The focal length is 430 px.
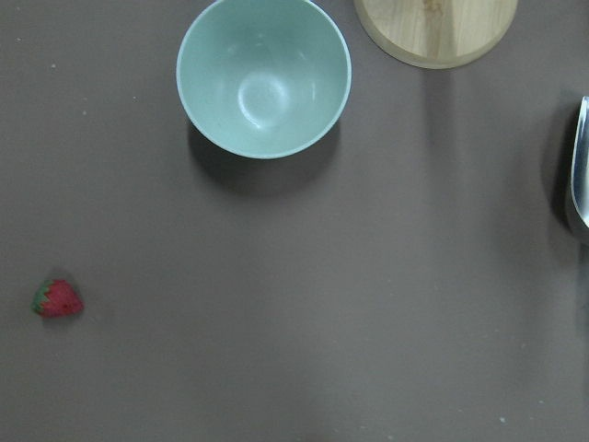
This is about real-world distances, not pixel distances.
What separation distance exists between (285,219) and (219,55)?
5.91 inches

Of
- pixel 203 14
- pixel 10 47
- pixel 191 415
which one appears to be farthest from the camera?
pixel 10 47

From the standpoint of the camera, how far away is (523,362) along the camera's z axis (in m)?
0.37

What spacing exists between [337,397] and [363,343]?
5.0cm

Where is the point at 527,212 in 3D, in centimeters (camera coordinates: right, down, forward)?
(20.4, -0.7, 37.4)

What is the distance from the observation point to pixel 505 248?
373mm

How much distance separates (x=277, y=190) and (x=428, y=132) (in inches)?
5.68

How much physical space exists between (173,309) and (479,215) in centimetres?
27.9

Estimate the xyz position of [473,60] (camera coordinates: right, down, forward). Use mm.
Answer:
(161, -144, 385)

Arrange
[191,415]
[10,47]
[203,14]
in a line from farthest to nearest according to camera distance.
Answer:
[10,47]
[191,415]
[203,14]

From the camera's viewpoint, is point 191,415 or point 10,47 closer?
point 191,415

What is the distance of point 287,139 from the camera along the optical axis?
0.36 meters

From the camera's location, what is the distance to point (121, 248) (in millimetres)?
372

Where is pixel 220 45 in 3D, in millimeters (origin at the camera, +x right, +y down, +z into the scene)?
(-63, -145, 355)

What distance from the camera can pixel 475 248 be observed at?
0.37 metres

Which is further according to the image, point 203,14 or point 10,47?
point 10,47

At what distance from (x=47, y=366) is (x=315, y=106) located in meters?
0.32

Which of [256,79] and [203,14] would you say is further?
[256,79]

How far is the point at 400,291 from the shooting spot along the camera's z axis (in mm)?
370

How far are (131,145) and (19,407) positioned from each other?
24.4 cm

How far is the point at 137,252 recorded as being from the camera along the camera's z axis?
37.2cm

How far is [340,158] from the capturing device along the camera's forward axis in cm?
37.8

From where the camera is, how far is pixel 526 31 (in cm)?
38.7
